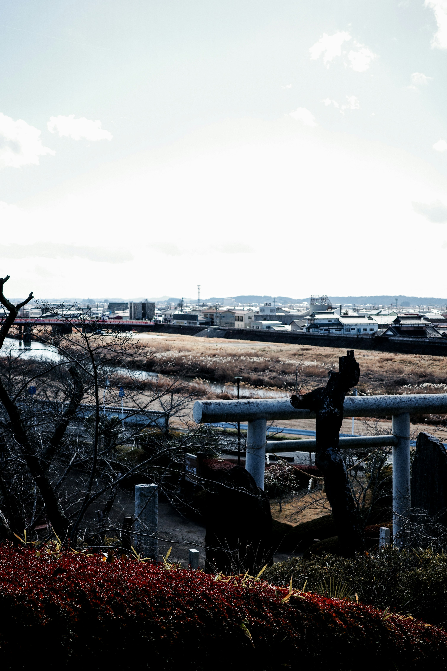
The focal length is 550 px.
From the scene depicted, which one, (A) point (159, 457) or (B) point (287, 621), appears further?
(A) point (159, 457)

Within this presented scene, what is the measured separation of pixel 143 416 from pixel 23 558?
13.4m

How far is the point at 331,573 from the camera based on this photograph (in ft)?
17.0

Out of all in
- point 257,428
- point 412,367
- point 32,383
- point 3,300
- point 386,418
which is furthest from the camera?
point 412,367

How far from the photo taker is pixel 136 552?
5.94 m

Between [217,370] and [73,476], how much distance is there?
112 feet

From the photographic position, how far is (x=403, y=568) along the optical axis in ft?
18.6

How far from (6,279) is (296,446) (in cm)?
658

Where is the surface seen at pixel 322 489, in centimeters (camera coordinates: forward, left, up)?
(1595, -291, -451)

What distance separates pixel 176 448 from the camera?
6750 millimetres

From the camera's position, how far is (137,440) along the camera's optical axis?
10.3 meters

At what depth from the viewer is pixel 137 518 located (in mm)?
6816

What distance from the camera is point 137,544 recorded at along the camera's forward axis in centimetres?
698

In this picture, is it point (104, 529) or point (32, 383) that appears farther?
point (32, 383)

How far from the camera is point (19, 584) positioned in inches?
120

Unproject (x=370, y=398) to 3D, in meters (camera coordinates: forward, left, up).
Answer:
(8.48, -2.27, -0.97)

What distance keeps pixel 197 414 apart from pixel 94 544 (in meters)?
2.12

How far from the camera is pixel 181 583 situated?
357cm

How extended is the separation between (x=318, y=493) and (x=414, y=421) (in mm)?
19780

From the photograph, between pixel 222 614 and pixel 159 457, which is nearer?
pixel 222 614

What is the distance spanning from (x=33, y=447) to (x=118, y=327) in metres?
4.30

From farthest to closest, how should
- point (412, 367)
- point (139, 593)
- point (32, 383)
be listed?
point (412, 367), point (32, 383), point (139, 593)

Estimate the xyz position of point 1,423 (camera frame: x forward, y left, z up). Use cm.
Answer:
(721, 294, -117)
